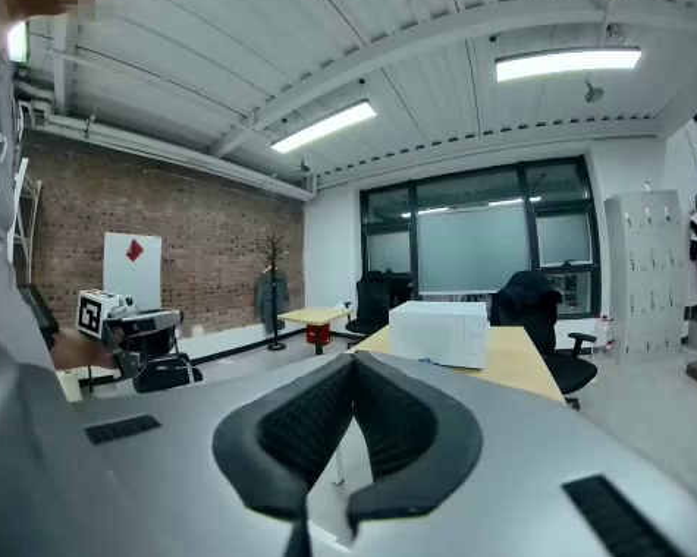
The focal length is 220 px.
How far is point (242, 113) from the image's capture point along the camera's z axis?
1945 mm

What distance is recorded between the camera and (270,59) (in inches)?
49.47

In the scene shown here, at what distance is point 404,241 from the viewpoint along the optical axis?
3.605 metres

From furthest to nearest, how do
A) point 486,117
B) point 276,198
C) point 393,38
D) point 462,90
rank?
point 276,198 → point 486,117 → point 462,90 → point 393,38

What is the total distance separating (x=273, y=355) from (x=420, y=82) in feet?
12.590

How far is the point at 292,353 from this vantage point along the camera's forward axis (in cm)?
328.6

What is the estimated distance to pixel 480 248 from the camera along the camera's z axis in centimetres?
298.7

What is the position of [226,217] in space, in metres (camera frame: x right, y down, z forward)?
(-1.803, -0.854, 2.966)

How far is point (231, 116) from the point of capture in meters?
1.955

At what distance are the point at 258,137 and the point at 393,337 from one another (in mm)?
2874

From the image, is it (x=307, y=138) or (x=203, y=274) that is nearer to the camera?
(x=307, y=138)

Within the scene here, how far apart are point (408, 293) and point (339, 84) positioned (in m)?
3.084

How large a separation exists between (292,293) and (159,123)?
337.1 centimetres

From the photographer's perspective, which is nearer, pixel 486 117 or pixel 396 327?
pixel 396 327

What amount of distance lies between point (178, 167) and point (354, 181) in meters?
2.730

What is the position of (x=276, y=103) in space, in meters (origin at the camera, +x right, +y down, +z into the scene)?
(-0.725, -1.690, 1.720)

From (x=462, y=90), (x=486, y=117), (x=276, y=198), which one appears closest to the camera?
(x=462, y=90)

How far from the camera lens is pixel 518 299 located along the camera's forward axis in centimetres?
146.0

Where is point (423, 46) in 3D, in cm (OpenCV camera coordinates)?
(51.8, -157.5, 98.8)

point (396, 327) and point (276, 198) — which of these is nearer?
point (396, 327)

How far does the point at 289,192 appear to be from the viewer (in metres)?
3.632

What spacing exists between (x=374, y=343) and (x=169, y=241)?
2686mm

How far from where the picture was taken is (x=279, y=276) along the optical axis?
353.6cm
